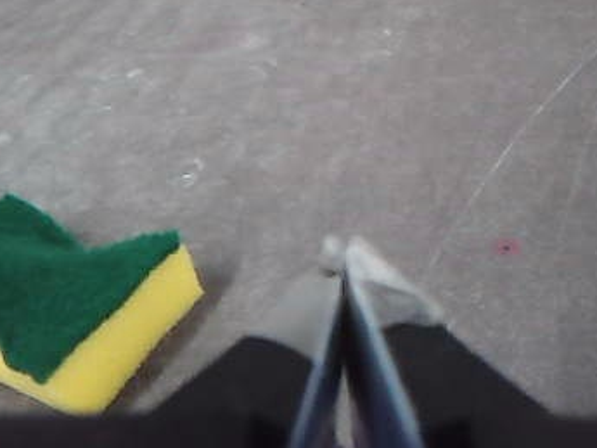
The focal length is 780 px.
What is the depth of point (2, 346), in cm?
27.0
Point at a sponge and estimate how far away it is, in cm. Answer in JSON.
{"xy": [7, 301], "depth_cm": 27.8}
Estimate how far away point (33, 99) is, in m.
0.479
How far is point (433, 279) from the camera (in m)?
0.301
